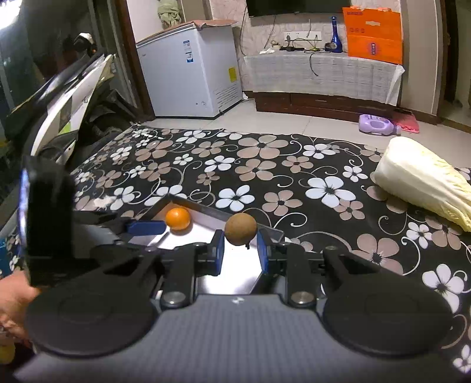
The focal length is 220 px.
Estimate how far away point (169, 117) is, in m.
2.126
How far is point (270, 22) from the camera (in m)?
1.613
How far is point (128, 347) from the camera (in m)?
0.033
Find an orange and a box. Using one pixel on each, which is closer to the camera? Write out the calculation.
Orange: pixel (177, 218), depth ≈ 26.9 cm
Box: pixel (373, 31), depth ≈ 97.4 cm
Comparison: 26.9 < 97.4
Closer to the camera: orange
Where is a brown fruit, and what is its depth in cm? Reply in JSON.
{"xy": [241, 226], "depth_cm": 13.6}
